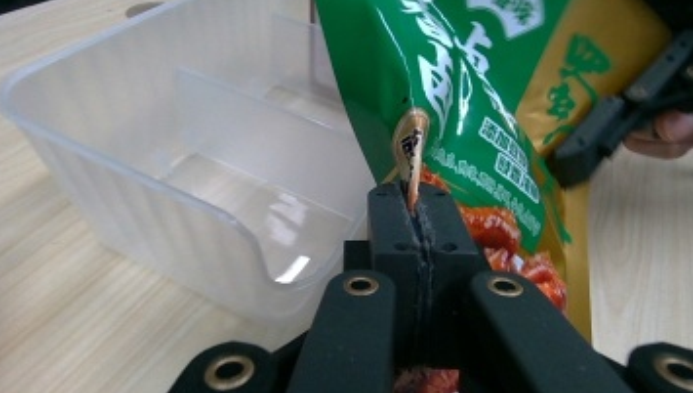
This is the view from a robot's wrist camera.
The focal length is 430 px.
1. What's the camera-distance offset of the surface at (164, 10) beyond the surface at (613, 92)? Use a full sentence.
In this image, the surface at (164, 10) is behind the surface at (613, 92) by roughly 4.3 cm.
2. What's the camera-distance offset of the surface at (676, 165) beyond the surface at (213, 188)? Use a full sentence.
In this image, the surface at (676, 165) is behind the surface at (213, 188) by roughly 7.4 cm.
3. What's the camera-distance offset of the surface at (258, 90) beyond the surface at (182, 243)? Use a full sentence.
In this image, the surface at (258, 90) is behind the surface at (182, 243) by roughly 16.0 cm.
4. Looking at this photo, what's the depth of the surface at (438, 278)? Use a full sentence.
The range from the camera to the surface at (438, 278) is 7.8 cm.
